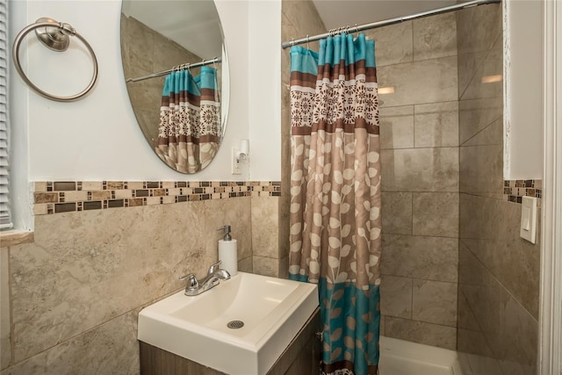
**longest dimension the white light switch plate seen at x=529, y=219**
104 mm

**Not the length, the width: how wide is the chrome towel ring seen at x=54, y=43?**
153 mm

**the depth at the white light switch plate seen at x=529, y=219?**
697 mm

